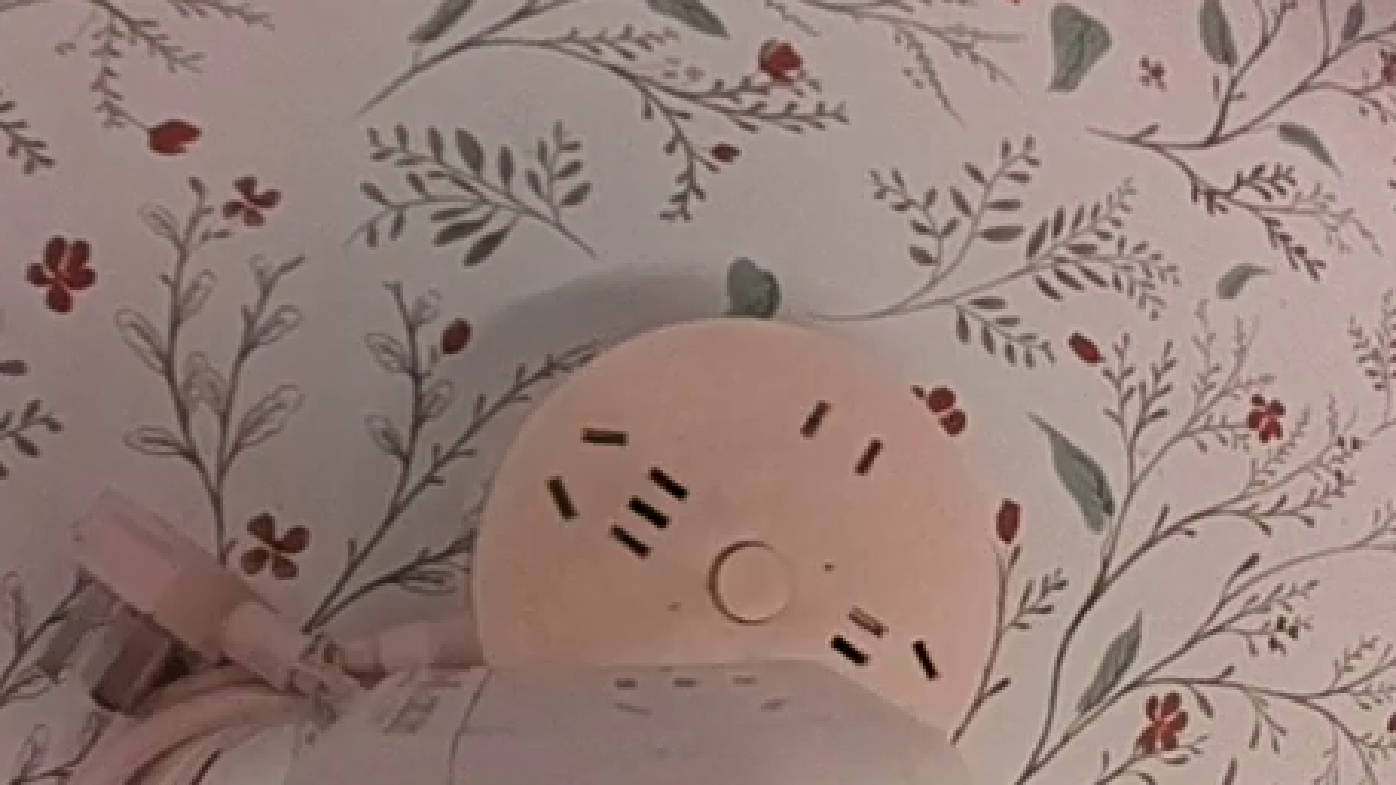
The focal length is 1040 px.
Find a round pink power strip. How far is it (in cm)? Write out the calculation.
Position in the image: (734, 493)
Edges: (499, 474), (992, 544)
Size in pixels = √((992 - 499)² + (544 - 474)²) = 498 px
Real size ≈ 9.6 cm
Distance = focal length × real size / size in pixels = 1040 × 9.6 / 498 = 20.0 cm
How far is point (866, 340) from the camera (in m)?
0.230
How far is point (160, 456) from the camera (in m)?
0.202
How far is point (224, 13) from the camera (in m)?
0.219
